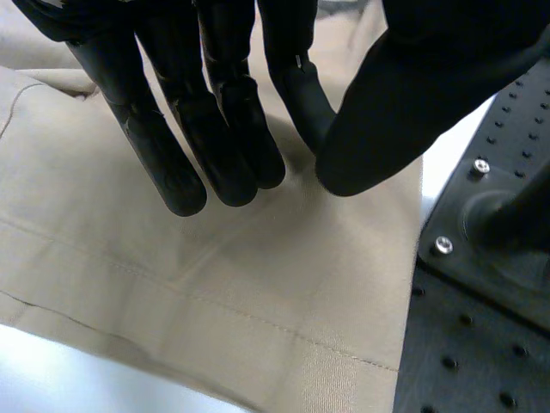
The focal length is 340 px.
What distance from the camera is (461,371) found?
0.542 ft

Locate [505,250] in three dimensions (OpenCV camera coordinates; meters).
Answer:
(0.138, 0.025, 0.200)

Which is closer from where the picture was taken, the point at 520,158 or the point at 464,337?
the point at 464,337

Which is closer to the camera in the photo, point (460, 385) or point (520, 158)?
point (460, 385)

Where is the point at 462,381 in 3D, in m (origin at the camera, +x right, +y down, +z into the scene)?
(0.091, 0.084, 0.162)

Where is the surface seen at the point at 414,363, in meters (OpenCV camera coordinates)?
(0.068, 0.076, 0.165)

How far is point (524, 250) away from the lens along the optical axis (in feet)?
0.651

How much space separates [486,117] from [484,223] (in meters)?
0.105

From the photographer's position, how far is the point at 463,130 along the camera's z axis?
0.257m

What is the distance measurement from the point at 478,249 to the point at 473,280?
2.1cm

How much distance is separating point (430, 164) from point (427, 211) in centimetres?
4.1

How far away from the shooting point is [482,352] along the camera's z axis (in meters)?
0.170

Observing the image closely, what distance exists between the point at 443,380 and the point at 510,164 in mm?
165

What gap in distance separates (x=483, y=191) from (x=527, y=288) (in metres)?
0.067

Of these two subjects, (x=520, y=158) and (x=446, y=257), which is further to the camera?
(x=520, y=158)

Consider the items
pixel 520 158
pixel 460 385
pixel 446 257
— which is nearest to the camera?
pixel 460 385

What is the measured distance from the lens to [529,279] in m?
0.191

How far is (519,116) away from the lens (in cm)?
26.7

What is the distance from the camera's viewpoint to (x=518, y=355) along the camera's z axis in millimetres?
171

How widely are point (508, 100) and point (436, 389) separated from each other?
0.794 feet

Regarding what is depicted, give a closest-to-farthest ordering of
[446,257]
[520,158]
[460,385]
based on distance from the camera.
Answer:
[460,385]
[446,257]
[520,158]

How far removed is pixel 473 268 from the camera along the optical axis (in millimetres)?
194

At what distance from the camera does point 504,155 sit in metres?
0.246
